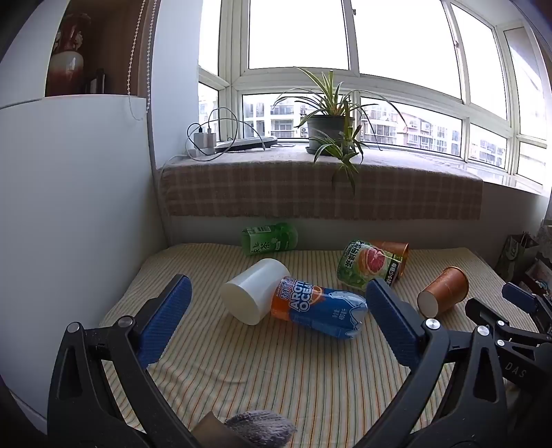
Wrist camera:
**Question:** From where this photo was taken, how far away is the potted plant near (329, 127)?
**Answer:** 0.523 m

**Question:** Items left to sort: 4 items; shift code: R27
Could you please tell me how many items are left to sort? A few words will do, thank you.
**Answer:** 4 items left

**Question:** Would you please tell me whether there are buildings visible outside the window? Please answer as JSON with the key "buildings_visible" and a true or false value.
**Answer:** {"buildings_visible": true}

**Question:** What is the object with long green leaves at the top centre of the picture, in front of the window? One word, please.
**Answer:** Plant

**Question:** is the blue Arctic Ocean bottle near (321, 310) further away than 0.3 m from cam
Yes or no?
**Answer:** no

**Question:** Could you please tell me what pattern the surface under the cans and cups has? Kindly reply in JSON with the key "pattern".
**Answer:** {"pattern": "striped"}

